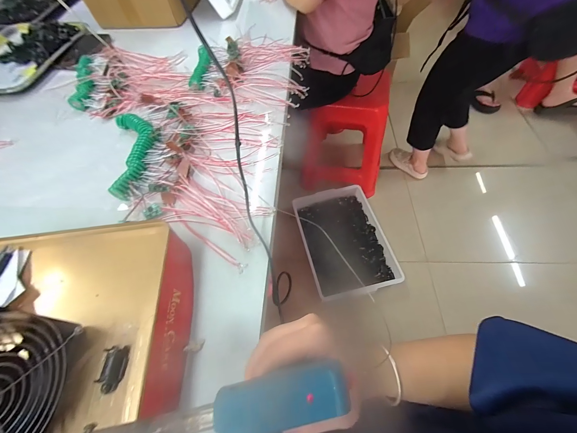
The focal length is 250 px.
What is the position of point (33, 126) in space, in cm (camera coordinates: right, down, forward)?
(-54.4, -19.2, 53.3)

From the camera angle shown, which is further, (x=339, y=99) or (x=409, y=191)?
(x=409, y=191)

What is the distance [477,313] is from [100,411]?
1.188 metres

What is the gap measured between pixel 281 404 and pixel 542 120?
2.080 meters

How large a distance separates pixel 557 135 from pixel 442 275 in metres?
1.230

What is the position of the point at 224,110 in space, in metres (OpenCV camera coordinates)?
(-0.131, -0.214, 0.508)

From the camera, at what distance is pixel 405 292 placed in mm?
1034

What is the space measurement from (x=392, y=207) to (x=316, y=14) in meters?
0.843

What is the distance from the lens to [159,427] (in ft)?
0.485

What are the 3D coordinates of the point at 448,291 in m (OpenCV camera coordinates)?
(0.652, 0.304, 1.021)

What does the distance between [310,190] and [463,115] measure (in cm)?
75.0

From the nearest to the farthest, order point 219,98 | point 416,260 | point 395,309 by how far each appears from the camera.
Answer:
1. point 219,98
2. point 395,309
3. point 416,260

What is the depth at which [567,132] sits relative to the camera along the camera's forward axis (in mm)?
1422

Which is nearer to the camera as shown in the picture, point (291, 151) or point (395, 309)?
point (395, 309)

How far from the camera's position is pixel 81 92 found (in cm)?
54.5

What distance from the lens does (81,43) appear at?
732mm

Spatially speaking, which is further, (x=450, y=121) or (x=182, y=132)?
(x=450, y=121)

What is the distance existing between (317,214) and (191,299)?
0.922 meters

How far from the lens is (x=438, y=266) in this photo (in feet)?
3.451

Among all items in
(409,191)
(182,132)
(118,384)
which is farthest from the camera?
(409,191)

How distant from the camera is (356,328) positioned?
94.4 cm

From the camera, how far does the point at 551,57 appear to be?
26.54 inches

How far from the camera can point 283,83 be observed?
0.543 meters
